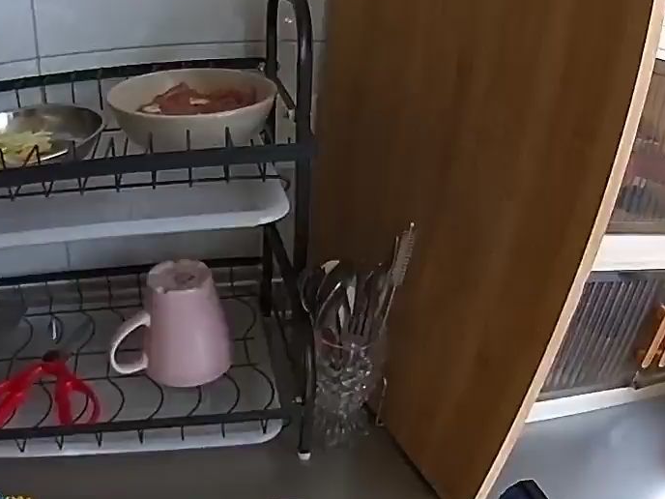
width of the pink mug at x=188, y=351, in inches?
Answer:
around 3.9 inches
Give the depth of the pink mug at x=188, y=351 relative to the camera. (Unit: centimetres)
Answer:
around 55.8 centimetres
